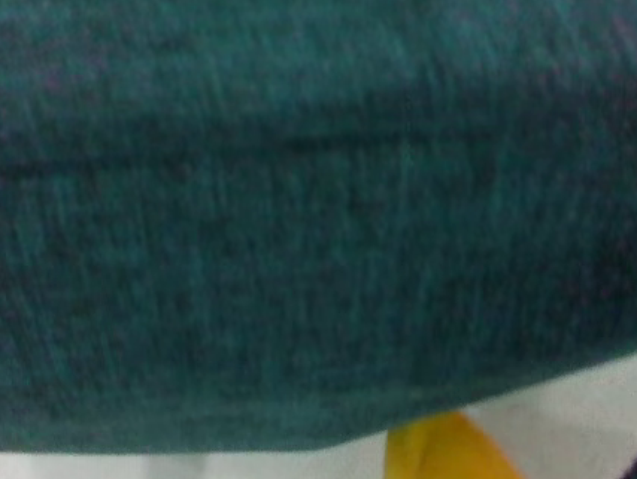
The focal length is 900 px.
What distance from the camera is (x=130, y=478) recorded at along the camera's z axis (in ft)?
0.769

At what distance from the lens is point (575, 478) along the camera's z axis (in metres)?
0.237

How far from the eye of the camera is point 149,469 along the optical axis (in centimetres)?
23.5

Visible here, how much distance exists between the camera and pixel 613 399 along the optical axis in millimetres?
240

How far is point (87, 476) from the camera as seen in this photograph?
234 mm
